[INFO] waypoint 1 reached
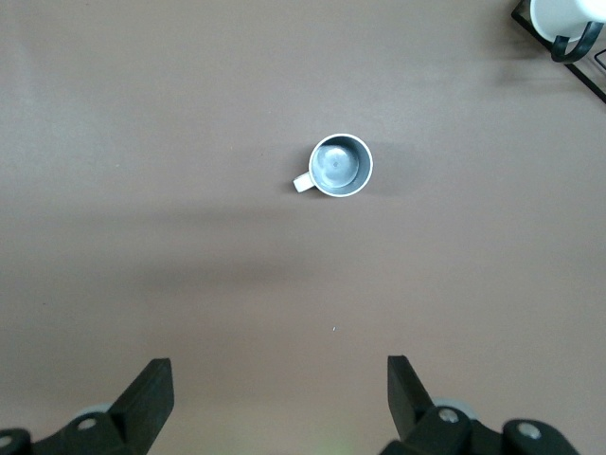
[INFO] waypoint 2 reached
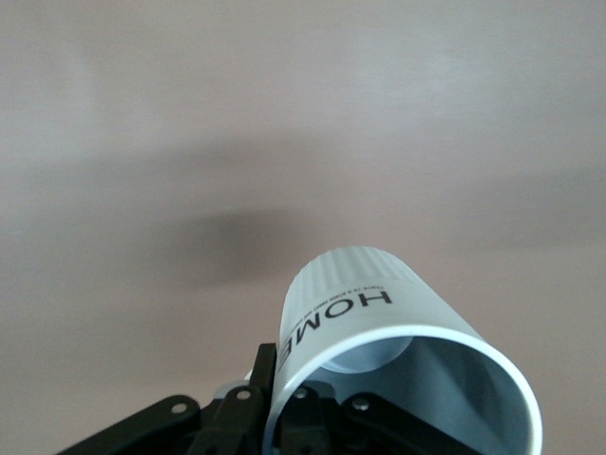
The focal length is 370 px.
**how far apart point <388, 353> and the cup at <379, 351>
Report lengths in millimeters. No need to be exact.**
Best guess: 5 mm.

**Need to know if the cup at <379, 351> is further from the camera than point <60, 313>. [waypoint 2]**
no

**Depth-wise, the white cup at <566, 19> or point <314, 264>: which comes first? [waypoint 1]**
It looks like the white cup at <566, 19> is nearer.

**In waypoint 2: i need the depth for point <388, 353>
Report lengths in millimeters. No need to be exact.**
About 203 mm from the camera.

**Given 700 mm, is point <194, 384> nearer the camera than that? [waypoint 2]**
yes

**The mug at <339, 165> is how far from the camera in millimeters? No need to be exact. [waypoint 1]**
Roughly 571 mm from the viewpoint.

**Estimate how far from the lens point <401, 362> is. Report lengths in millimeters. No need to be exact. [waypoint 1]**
Roughly 138 mm from the viewpoint.

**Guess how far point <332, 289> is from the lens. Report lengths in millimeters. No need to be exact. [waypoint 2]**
The camera is 144 mm from point <332, 289>.

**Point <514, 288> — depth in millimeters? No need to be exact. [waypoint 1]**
Estimated at 609 mm.

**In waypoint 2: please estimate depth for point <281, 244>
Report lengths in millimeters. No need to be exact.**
Maybe 441 mm.

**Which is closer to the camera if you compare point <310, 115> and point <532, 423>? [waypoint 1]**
The nearer one is point <532, 423>.

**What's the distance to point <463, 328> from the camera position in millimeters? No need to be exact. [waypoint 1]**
Around 625 mm.

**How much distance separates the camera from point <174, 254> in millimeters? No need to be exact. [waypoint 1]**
Its depth is about 610 mm.

